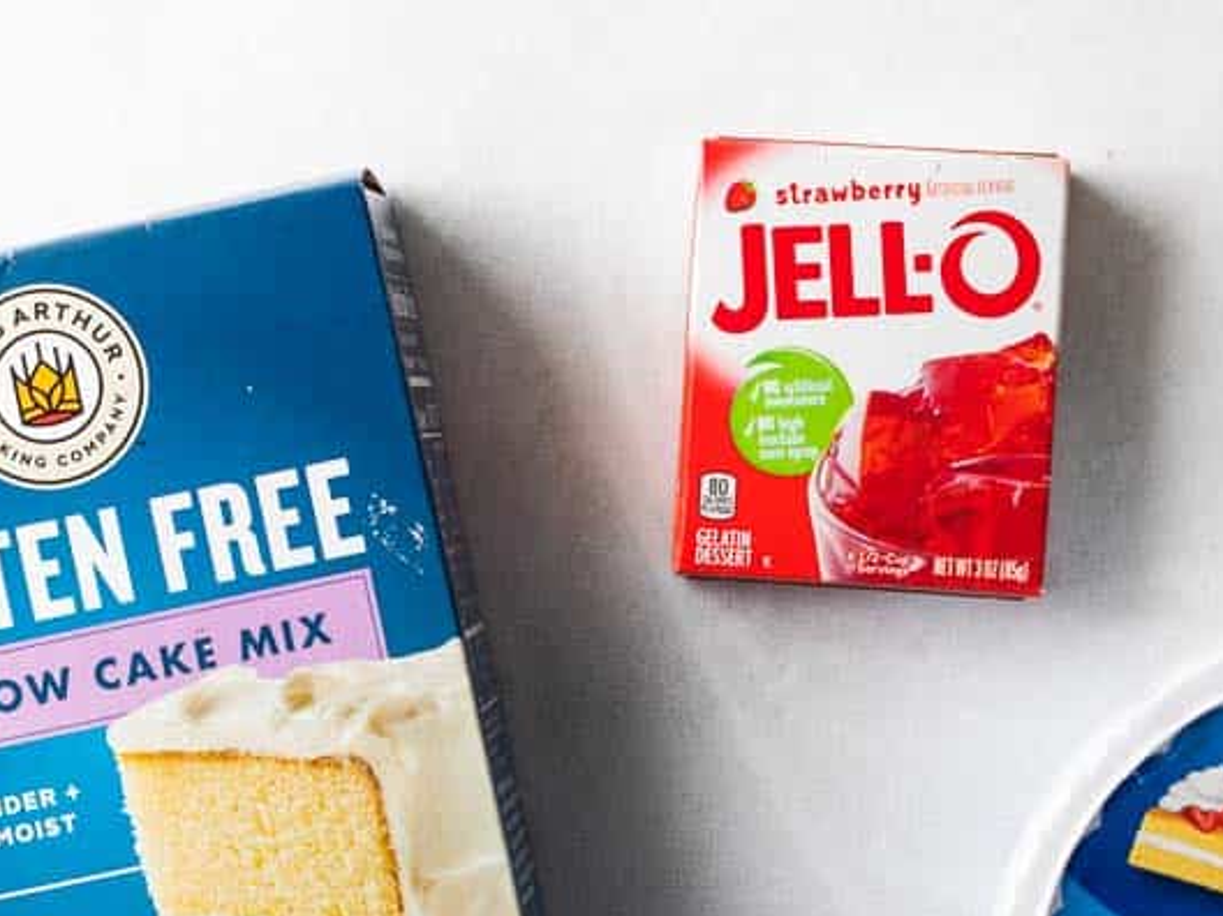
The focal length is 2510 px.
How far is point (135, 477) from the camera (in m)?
0.455
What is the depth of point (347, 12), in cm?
49.5
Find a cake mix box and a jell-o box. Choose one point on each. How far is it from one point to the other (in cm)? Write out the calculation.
Cake mix box: pixel (135, 743), depth ≈ 45.9 cm
Jell-o box: pixel (870, 366), depth ≈ 47.3 cm
Difference in the image plane ≈ 15.2 cm
Depth difference = 47.3 − 45.9 = 1.4 cm
Straight-line distance = √(difference in the image plane² + depth difference²) = √(15.2² + 1.4²) = 15.3 cm
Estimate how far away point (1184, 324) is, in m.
0.496
